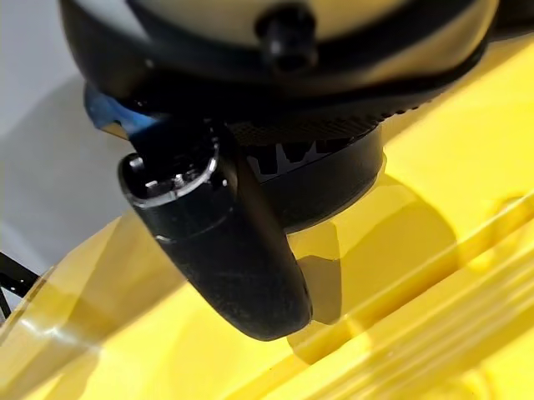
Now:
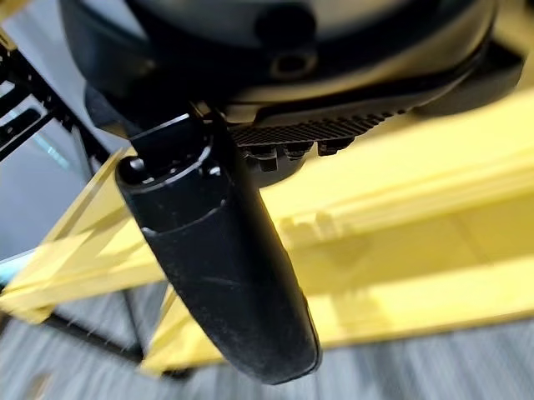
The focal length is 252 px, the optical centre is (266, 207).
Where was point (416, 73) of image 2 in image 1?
on the gripper
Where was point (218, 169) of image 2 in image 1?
moved
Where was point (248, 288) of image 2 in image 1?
on the gripper
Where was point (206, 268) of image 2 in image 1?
on the gripper
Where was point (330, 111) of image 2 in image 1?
on the gripper
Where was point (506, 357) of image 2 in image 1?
out of view
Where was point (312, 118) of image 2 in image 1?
on the gripper
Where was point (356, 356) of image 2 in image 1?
out of view
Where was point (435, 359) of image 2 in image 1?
out of view
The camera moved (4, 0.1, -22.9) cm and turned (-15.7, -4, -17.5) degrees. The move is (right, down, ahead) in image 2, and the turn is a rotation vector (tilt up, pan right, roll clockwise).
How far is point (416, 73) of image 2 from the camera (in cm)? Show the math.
Same point in image 1: it moves with the camera, so can't triangulate
Estimated depth ≈ 5.5 cm
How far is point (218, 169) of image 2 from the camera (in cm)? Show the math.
Same point in image 1: it moved, so can't triangulate
Estimated depth ≈ 6.3 cm
